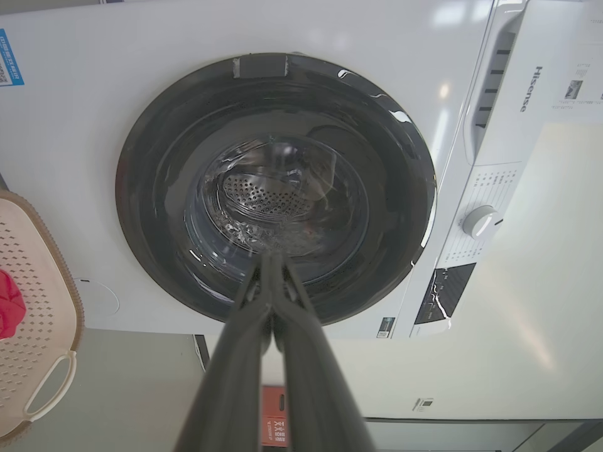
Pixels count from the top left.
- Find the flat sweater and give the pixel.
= Flat sweater not found
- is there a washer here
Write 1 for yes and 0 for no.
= 1
